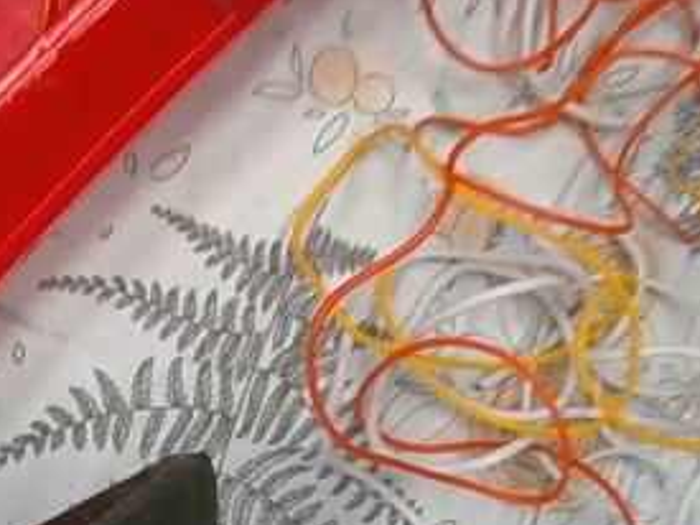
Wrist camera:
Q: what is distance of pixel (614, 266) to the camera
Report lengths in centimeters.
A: 24.5
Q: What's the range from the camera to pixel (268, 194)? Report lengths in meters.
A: 0.230
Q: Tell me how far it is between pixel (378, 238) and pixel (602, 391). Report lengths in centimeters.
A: 6.8
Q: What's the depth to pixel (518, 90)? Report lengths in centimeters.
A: 24.1
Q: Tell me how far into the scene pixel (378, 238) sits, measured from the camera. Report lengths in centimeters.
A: 23.4
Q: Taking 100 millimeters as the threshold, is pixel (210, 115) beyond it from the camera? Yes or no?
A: yes
